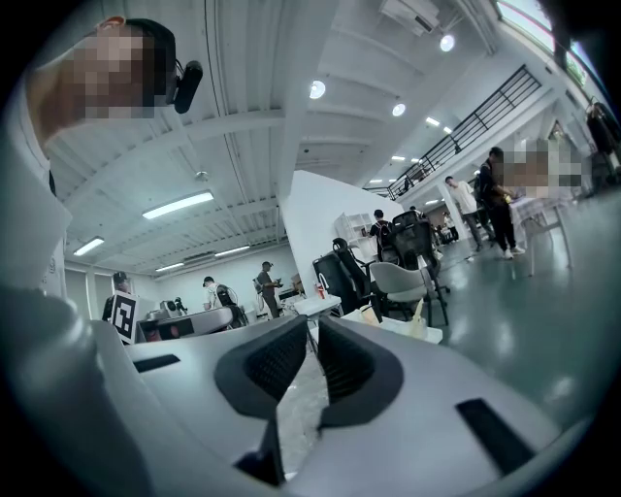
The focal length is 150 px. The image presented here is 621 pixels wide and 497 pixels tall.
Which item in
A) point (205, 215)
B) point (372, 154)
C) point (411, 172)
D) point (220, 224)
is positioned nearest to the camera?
point (205, 215)

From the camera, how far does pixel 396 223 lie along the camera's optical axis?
1500 millimetres

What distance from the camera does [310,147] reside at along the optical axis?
5435 mm

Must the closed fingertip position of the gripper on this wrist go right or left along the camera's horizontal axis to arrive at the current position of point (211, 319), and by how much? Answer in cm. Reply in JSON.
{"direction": "left", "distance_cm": 11.5}

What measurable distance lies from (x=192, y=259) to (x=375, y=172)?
8.705 m

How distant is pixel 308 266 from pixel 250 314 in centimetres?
376.6

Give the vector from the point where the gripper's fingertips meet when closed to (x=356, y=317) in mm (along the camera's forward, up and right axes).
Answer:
(849, -463, 327)

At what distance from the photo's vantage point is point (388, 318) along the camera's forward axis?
0.713 metres

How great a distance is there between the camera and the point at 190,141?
3.353 ft

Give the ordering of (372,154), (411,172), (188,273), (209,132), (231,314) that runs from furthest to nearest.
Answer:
(372,154)
(411,172)
(188,273)
(209,132)
(231,314)

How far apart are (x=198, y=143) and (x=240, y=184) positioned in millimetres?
1007

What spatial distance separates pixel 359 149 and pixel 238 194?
252.62 inches

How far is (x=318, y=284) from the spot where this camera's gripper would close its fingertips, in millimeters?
1869

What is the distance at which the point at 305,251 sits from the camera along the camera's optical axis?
8.169 feet

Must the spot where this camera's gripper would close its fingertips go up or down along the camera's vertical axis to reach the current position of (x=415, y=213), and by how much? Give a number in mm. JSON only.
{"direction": "up", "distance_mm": 418}

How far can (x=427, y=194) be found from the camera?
463.6cm

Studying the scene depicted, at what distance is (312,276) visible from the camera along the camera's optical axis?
2.421 metres

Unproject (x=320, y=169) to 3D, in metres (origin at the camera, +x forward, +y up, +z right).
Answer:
(6.814, 3.816, 0.451)

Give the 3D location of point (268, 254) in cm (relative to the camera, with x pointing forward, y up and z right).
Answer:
(490.6, -31.7, -149.4)

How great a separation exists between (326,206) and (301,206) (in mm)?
646

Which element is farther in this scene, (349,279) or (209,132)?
(349,279)

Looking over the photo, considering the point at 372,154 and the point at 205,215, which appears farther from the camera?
the point at 372,154

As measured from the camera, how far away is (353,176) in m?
7.596

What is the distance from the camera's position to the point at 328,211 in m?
3.520

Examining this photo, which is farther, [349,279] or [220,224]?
[220,224]

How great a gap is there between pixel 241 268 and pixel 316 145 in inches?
224.34

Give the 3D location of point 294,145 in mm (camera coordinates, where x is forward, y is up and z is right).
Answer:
(1523, 1189, -203)
